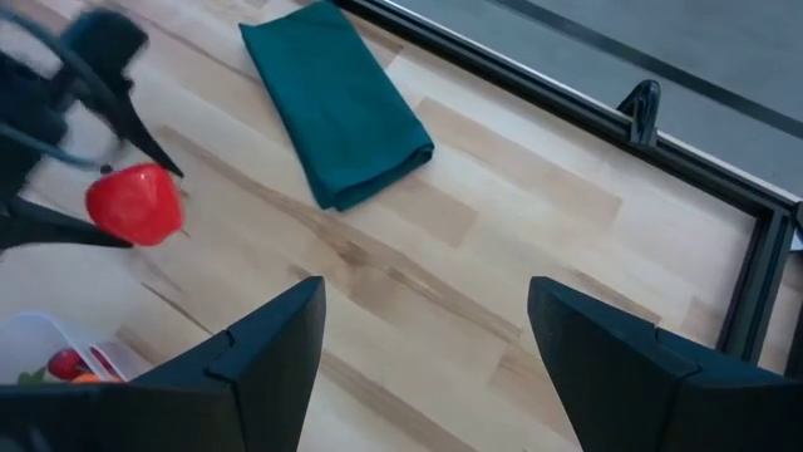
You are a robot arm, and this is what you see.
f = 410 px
[request] Give me the fingertip distance to the dark green cloth seen at (360, 138). Write numbers in words.
[reply] Thirty-one centimetres.
[request] Find the depth of the red toy apple seen at (132, 199). Write numbers in words.
[reply] Twenty-seven centimetres.
[request] Give me the side offset to the red toy apple seen at (132, 199), measured from the fingertips. Write numbers in words.
[reply] Left: nineteen centimetres.
